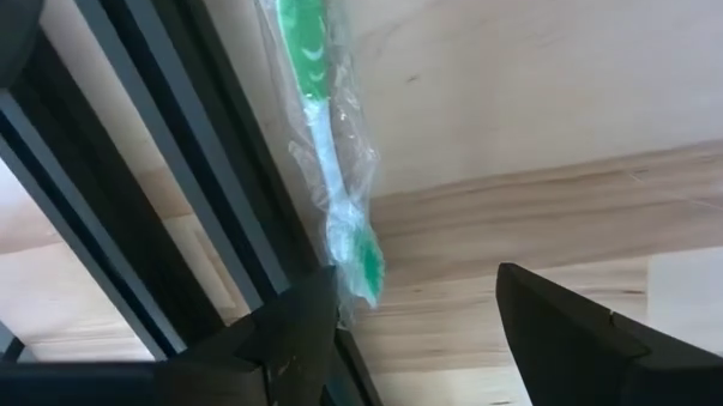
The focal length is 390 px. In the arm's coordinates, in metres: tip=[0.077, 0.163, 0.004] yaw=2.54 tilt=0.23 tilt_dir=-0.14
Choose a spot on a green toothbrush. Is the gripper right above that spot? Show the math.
Green toothbrush: pixel (353, 247)
Spot straight below the gripper: (429, 243)
Offset right in the image ~ -0.023 m
Offset up in the image ~ 0.003 m
Image right, in the arm's axes = (cos(yaw), sin(yaw)) = (cos(2.54), sin(2.54)) = (-0.824, 0.566)
Image up, in the arm's axes = (-sin(yaw), cos(yaw)) = (-0.566, -0.824)
Move = offset right * image right + offset up * image up = -0.023 * (-0.824, 0.566) + 0.003 * (-0.566, -0.824) = (0.017, -0.015) m
New position = tip + move = (0.077, 0.163) + (0.017, -0.015) = (0.094, 0.148) m
Distance to move = sqrt(0.017**2 + (-0.015)**2) = 0.023 m
Lined up (within 0.02 m)? 0.023 >= 0.02, so no
